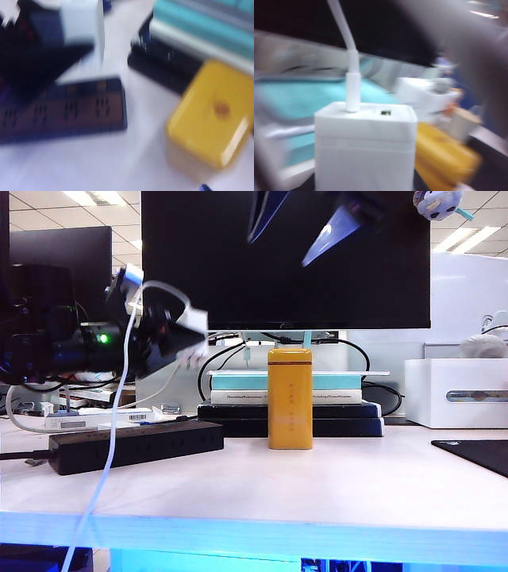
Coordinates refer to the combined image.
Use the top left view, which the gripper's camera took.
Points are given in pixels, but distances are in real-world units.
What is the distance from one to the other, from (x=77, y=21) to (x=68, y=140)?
0.196 meters

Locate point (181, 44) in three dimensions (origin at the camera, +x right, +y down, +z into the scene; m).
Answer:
(0.068, -0.063, 0.327)

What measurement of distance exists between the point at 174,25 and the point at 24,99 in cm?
19.4

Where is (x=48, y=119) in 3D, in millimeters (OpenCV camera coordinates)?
(-103, 31, 345)

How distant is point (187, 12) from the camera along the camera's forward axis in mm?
303

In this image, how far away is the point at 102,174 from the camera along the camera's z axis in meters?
0.340

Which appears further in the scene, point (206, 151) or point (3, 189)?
point (3, 189)

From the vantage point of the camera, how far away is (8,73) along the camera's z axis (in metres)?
0.223

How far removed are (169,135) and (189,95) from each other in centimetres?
3.8

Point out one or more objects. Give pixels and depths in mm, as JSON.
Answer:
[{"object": "strip", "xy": [58, 114], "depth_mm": 346}]

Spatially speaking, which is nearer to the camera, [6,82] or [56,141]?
[6,82]

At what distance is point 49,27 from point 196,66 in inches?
7.13

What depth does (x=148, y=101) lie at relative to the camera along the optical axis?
0.370 metres

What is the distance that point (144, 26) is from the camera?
0.361 meters

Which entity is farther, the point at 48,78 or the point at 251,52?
the point at 251,52

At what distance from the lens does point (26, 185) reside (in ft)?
1.139

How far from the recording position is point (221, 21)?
0.949 feet

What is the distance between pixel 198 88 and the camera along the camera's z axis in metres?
0.226
